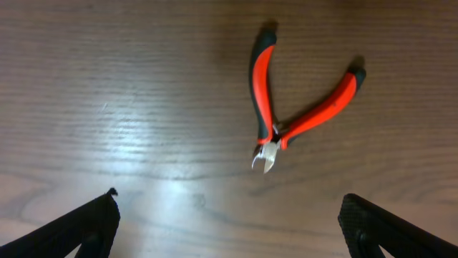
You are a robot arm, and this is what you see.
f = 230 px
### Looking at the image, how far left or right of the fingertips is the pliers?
0.038 metres right.

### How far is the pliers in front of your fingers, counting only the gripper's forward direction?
About 0.096 metres.

